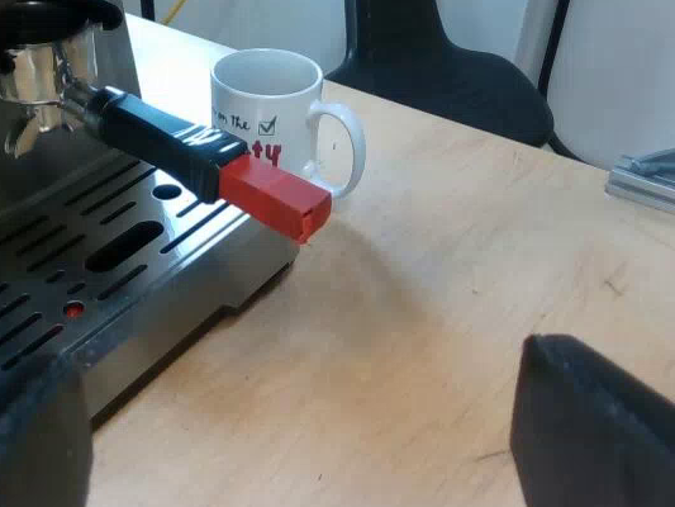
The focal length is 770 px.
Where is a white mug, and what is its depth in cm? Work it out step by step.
Position in the image: (276, 109)
Opposite edges: (211, 70), (365, 151)
Size in pixels = √((365 − 211)² + (151 − 70)²) = 174 px
Actual size ≈ 12.5 cm
Depth = focal length × actual size / size in pixels = 770 × 12.5 / 174 = 55.3 cm
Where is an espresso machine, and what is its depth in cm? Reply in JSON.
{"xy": [29, 242], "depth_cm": 44.2}
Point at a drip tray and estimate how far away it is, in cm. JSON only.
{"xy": [101, 274], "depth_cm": 42.2}
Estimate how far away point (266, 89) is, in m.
0.592
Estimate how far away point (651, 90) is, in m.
1.369
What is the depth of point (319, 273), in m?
0.521
